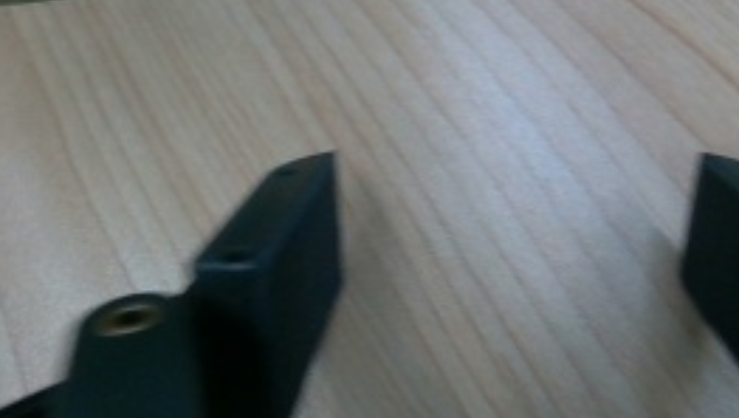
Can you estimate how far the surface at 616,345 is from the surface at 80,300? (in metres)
around 0.091 metres
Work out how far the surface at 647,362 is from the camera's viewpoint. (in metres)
around 0.096 metres
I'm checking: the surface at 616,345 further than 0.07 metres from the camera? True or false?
true
